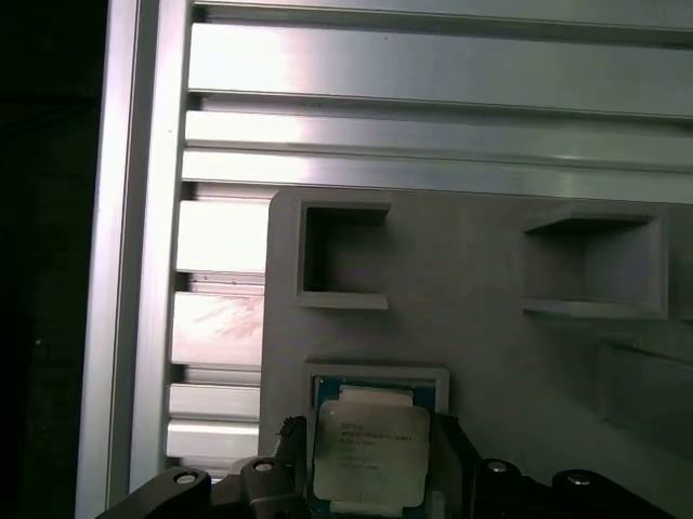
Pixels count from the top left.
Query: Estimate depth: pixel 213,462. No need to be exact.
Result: 182 millimeters
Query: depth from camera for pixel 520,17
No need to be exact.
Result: 189 millimeters
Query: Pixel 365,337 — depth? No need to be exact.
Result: 179 millimeters
